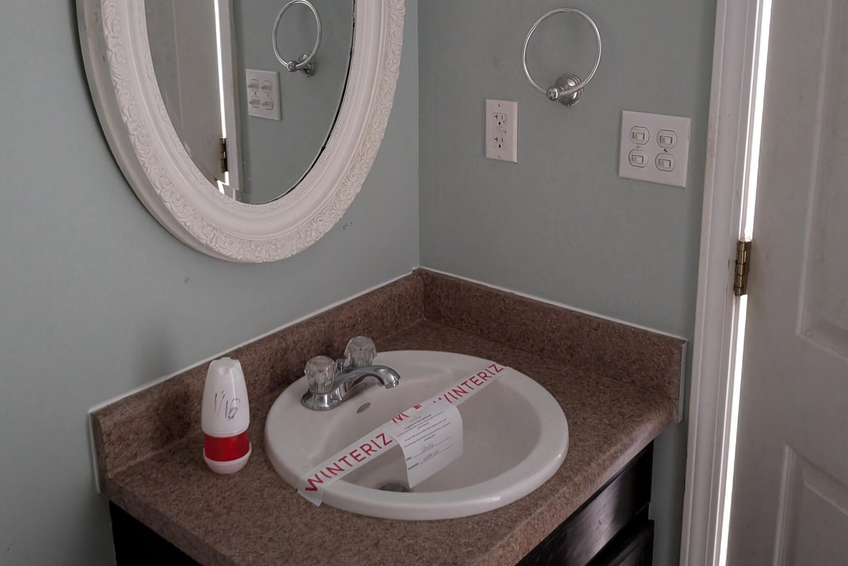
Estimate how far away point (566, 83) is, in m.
1.430
